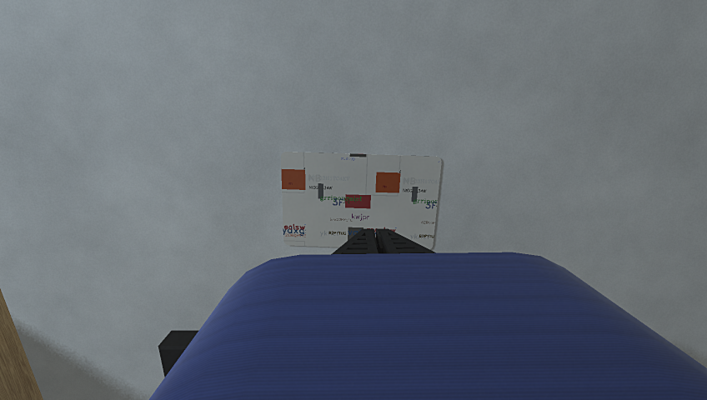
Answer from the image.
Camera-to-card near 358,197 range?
about 169 millimetres

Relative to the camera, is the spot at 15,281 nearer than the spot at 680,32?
no

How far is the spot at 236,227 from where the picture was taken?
about 176 millimetres

